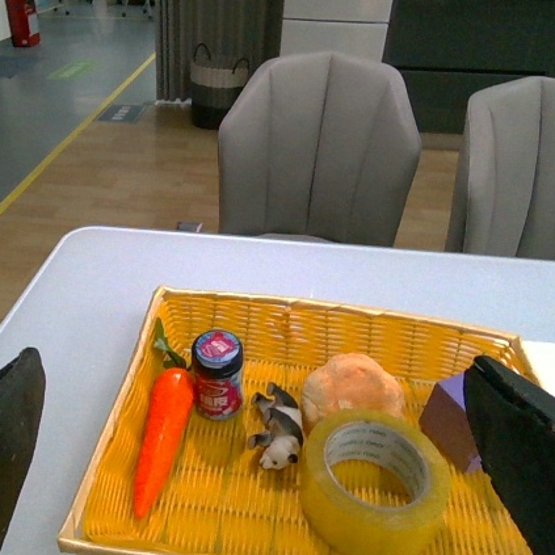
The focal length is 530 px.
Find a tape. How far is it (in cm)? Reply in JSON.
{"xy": [366, 532], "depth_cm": 36.5}
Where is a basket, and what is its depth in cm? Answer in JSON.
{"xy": [223, 512], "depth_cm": 41.9}
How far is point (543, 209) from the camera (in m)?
0.98
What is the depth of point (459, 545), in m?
0.40
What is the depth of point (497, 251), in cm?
100.4
